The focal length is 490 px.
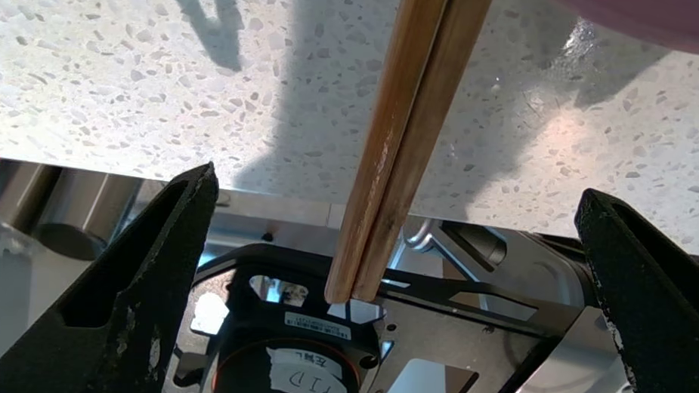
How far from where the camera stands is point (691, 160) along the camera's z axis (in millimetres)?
162

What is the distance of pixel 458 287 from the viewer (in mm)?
298

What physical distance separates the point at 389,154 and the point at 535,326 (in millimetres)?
242

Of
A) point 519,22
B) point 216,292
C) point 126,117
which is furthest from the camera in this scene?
point 216,292

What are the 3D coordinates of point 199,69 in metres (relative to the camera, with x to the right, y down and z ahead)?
(-0.043, -0.037, 0.145)

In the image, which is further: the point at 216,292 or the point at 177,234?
the point at 216,292

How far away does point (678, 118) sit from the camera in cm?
14.7

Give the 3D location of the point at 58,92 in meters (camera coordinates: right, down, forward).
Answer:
(-0.091, -0.033, 0.155)

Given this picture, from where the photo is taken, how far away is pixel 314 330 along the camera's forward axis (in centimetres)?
28.3

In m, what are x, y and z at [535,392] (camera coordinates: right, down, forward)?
(0.129, 0.136, 0.330)

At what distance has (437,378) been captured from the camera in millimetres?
341

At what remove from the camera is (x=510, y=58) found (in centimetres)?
13.5

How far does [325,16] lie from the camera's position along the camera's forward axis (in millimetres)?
129

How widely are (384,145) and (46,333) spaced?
71mm

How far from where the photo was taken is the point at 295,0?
126 mm

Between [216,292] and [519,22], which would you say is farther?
[216,292]

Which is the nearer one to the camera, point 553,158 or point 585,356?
point 553,158

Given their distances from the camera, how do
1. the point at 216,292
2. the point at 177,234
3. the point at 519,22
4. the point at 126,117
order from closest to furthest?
the point at 177,234, the point at 519,22, the point at 126,117, the point at 216,292

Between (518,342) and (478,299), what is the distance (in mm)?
44

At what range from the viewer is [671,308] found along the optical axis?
81mm

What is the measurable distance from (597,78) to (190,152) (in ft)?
0.435

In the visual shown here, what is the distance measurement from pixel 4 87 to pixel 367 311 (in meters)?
0.217

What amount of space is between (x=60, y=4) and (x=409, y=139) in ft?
0.328
